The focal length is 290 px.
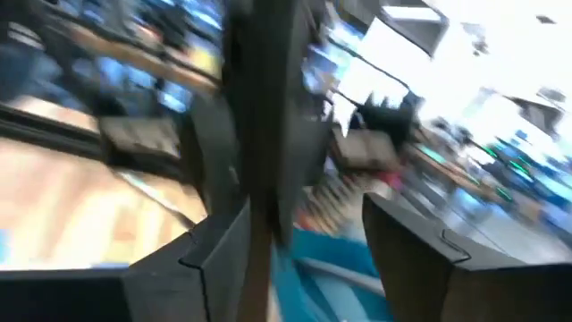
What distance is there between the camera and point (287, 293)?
16.19 inches

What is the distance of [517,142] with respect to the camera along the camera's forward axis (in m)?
3.60

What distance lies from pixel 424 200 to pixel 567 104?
6.607 feet

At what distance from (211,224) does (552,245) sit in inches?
213.38

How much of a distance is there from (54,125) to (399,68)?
4159mm

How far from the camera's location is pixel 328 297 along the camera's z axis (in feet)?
1.61

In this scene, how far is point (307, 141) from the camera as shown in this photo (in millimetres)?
147

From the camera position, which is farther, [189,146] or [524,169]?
[524,169]

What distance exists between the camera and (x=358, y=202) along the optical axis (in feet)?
1.83

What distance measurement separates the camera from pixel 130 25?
1507 millimetres

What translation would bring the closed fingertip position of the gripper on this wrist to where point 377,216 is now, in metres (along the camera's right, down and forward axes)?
(0.019, 0.000, -0.016)

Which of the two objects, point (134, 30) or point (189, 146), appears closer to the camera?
point (189, 146)

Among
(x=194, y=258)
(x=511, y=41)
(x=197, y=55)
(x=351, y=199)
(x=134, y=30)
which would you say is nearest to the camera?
(x=194, y=258)

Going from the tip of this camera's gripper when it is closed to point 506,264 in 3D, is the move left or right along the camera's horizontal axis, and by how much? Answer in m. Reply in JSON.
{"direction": "right", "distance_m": 0.036}

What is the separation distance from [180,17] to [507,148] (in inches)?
157.21

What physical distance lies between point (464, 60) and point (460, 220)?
2.03 m

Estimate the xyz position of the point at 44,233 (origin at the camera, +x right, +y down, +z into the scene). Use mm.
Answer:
(-298, 93, 356)

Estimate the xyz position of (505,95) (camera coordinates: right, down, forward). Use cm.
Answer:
(275.1, -78.8, 357.8)

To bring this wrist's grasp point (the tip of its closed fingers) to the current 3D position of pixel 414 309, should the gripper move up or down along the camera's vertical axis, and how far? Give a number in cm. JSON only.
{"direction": "down", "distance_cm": 2.1}

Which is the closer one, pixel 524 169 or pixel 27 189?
pixel 27 189

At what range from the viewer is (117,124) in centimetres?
16.7

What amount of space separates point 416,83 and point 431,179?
1407 millimetres

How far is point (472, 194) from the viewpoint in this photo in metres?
3.23

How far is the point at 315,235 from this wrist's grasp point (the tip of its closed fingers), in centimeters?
42.9

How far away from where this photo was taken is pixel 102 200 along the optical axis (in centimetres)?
45.0

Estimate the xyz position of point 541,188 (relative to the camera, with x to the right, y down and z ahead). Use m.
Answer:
(3.278, 0.379, 3.668)

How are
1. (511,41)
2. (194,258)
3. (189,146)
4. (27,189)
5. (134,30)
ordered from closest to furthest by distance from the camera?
(194,258), (189,146), (27,189), (134,30), (511,41)
